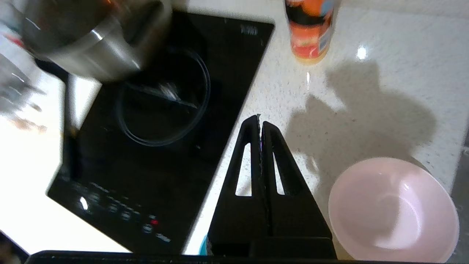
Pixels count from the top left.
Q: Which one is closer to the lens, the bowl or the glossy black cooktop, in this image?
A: The bowl.
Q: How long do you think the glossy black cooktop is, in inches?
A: 16.0 inches.
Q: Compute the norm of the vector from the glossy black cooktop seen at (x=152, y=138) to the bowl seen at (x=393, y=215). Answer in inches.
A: 14.2 inches.
